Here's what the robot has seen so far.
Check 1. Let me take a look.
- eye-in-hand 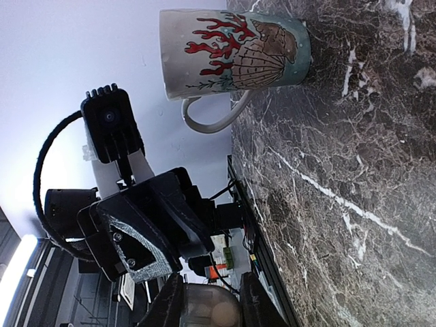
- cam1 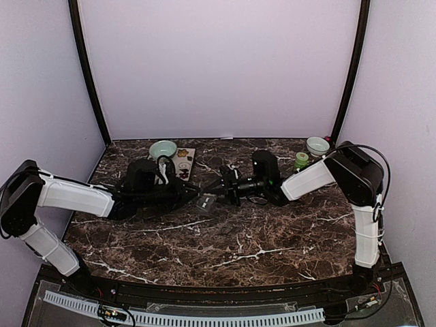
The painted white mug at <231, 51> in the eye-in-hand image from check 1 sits 0.178 m from the camera.
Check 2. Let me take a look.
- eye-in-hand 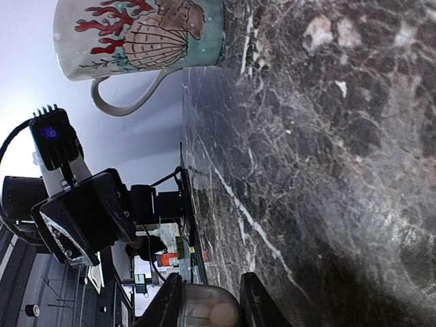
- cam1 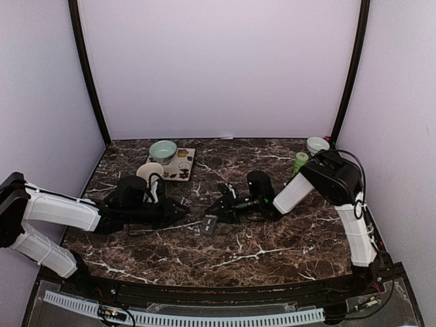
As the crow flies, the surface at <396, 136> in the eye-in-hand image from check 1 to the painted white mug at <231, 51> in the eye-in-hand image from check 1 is 0.140 m.
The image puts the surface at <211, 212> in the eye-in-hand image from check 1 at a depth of 0.510 m.
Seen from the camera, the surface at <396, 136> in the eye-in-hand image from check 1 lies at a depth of 0.112 m.
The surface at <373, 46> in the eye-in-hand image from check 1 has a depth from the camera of 0.115 m.
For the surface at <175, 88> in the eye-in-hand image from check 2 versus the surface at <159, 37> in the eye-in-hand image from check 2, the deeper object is the surface at <175, 88> in the eye-in-hand image from check 2.
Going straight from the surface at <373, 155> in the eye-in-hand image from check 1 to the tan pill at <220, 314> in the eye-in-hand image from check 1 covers 0.140 m.
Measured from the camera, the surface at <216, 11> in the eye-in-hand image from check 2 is 0.162 m away.
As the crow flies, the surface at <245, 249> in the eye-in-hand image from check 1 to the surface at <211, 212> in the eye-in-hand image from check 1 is 0.171 m.
